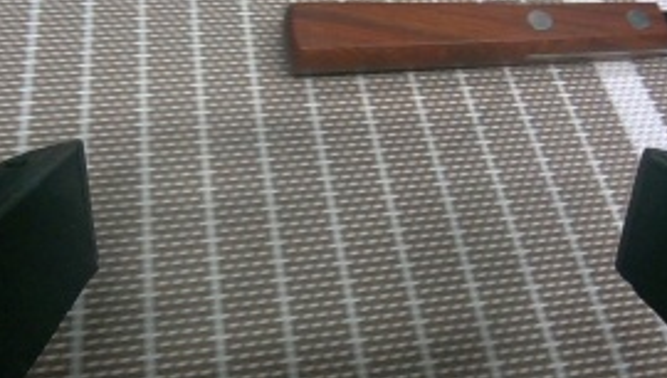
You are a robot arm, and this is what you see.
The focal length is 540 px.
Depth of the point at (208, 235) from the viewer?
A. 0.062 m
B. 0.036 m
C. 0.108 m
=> C
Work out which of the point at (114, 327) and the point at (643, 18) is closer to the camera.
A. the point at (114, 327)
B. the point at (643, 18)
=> A
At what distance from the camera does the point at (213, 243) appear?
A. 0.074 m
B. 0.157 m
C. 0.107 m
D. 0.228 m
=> C
